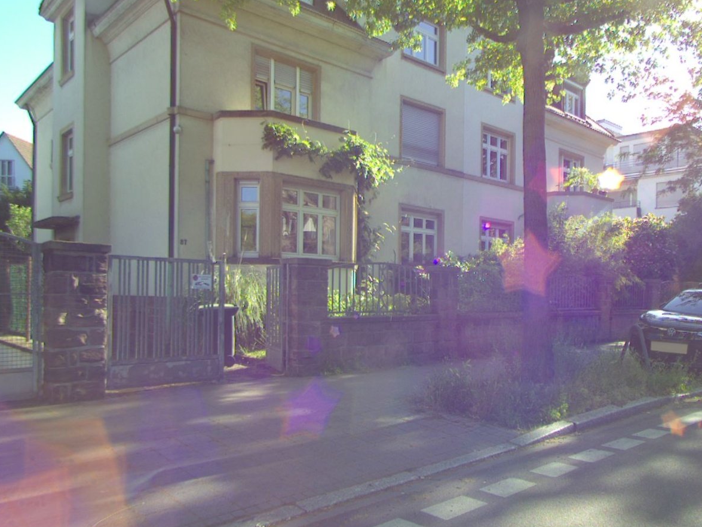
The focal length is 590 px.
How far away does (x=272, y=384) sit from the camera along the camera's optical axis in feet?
26.9

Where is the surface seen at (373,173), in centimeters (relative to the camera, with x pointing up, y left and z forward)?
(221, -59, 1535)

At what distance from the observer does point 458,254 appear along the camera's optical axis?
1966 cm

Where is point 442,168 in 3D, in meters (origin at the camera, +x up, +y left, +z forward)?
(2.92, -2.96, 19.19)

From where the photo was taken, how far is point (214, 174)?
13.9m

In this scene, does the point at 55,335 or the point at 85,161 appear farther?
the point at 85,161

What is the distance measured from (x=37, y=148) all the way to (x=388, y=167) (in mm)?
13995

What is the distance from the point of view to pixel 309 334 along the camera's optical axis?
30.7 feet

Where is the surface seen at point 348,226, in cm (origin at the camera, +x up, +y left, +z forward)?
(89, 5, 1494)

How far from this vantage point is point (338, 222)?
1494 cm

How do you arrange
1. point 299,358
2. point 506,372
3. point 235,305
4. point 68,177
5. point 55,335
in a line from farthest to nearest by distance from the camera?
point 68,177
point 235,305
point 299,358
point 506,372
point 55,335

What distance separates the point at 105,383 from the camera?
763 centimetres

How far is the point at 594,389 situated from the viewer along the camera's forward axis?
25.0 ft

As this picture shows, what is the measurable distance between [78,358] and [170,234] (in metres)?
6.56

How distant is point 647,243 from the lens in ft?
77.3

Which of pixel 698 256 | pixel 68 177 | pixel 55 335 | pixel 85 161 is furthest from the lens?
pixel 698 256

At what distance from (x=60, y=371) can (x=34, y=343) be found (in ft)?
1.40

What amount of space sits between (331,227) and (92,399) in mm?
9941

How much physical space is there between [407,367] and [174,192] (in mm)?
6747

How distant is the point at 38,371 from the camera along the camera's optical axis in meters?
7.06

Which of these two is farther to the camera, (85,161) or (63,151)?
(63,151)

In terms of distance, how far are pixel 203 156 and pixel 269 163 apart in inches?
60.9

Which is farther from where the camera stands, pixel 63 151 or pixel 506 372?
pixel 63 151
